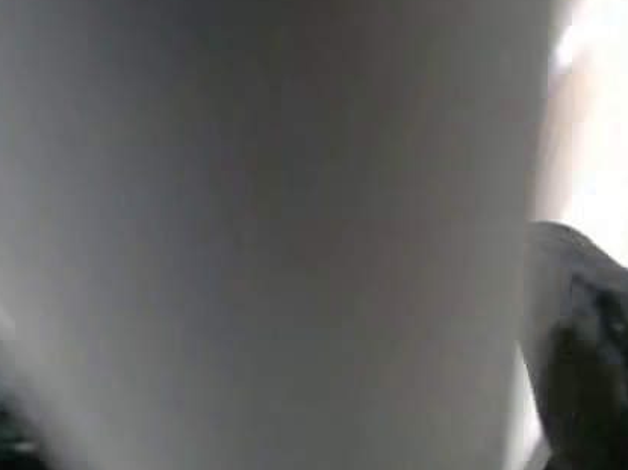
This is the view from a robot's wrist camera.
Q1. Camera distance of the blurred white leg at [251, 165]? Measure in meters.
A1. 0.049 meters

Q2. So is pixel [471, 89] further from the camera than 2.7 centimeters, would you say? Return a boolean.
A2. true

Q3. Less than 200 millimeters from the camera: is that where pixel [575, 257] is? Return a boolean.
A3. true

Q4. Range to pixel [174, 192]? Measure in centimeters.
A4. 4.9 centimeters

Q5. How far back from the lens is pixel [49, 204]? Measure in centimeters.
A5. 5.2 centimeters

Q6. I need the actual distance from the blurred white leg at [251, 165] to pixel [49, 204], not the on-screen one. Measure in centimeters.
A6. 1.9 centimeters

